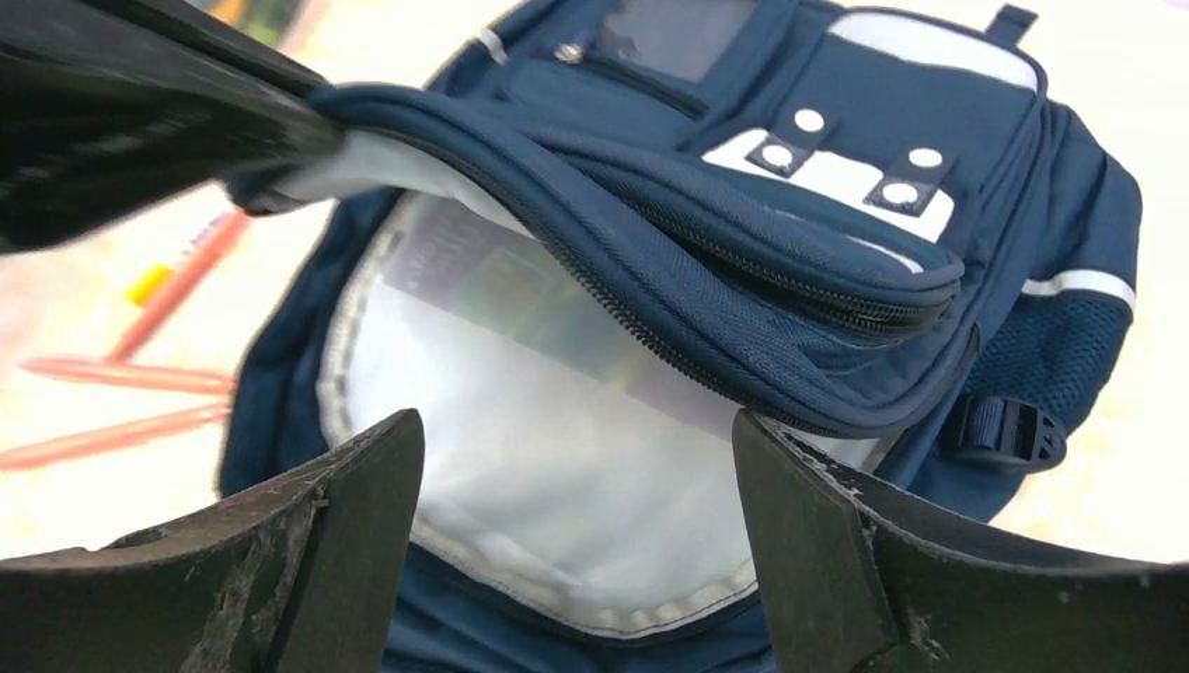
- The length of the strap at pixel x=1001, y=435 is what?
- 49 mm.
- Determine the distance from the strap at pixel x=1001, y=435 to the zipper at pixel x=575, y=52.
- About 281 mm, straight-line.
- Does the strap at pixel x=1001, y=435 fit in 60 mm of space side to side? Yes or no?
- yes
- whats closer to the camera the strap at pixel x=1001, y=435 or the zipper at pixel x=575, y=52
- Should be the strap.
